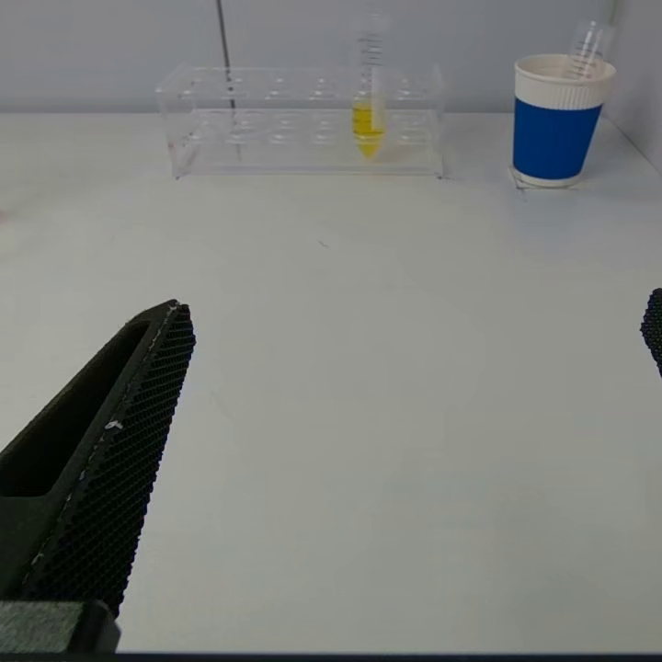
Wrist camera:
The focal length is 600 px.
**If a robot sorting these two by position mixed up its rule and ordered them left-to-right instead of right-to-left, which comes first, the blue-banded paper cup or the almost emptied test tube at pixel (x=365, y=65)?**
the almost emptied test tube

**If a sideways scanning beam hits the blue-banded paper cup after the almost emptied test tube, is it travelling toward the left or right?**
right

